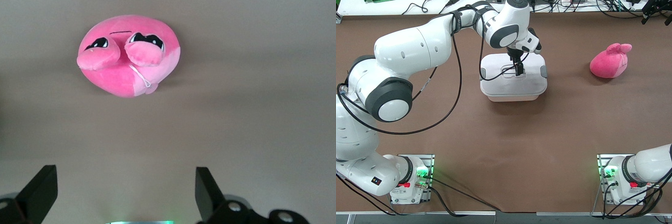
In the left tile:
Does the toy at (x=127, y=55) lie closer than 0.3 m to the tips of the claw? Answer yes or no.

Yes.

